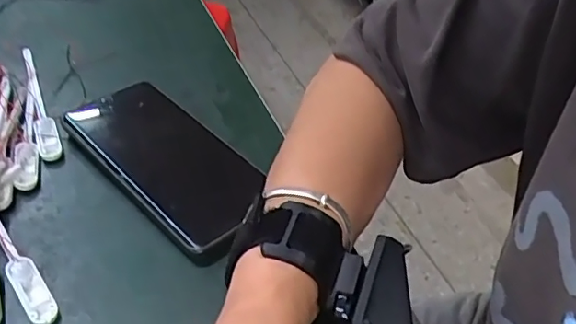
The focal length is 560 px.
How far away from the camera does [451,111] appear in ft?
1.109

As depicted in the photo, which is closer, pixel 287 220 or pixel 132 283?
pixel 287 220

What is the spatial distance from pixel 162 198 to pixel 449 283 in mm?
973

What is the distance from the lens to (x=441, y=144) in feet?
1.169

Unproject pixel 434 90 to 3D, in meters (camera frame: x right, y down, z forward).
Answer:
(0.086, -0.042, 0.326)

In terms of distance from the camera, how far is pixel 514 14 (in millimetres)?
285

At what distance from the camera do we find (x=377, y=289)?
26.9 cm

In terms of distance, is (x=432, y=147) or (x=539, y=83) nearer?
(x=539, y=83)

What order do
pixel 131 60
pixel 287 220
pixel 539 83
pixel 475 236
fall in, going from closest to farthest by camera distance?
pixel 287 220 < pixel 539 83 < pixel 131 60 < pixel 475 236

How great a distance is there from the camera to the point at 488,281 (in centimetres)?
120.4

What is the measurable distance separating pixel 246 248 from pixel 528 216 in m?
0.141

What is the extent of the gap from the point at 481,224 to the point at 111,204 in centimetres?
109.2

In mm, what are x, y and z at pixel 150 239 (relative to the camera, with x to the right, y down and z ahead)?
(-82, 46, 332)

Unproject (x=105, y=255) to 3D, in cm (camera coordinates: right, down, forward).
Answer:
(-10.6, 5.4, 32.5)

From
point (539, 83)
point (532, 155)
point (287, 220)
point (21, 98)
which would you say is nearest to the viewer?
point (287, 220)

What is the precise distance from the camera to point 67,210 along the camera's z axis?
1.152 feet

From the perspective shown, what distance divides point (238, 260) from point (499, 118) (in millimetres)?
182

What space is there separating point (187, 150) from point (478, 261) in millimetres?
1000

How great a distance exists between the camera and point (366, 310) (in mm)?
257

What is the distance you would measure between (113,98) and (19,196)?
3.93 inches

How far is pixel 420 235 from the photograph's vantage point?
1314mm

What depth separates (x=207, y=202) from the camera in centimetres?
36.0

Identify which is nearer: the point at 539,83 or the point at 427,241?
the point at 539,83
